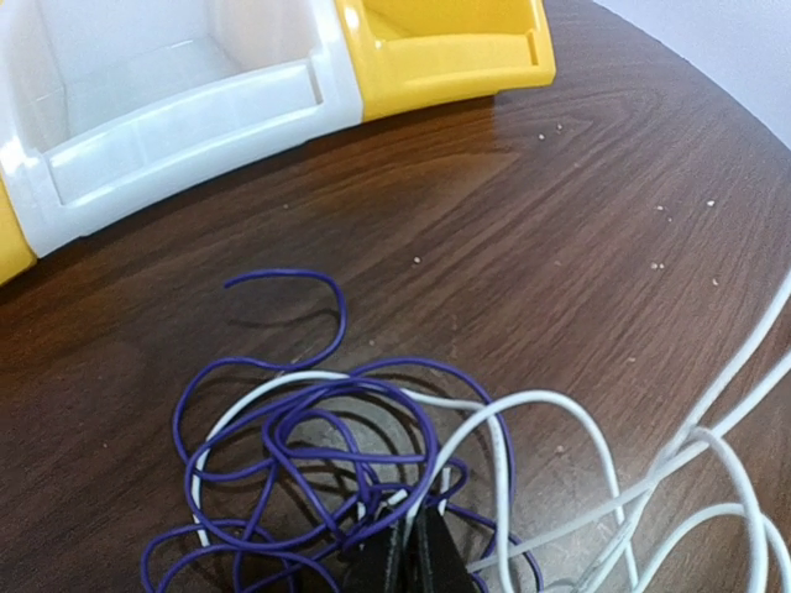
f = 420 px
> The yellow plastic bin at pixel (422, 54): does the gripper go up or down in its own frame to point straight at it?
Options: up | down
up
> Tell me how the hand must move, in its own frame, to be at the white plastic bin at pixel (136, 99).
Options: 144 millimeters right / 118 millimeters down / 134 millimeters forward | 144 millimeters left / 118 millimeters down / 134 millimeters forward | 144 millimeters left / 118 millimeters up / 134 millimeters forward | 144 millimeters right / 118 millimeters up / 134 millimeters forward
144 millimeters left / 118 millimeters up / 134 millimeters forward
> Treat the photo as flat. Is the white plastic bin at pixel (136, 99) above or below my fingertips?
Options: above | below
above
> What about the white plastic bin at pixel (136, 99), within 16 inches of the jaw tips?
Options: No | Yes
Yes
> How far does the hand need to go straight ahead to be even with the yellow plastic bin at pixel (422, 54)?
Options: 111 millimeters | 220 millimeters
111 millimeters
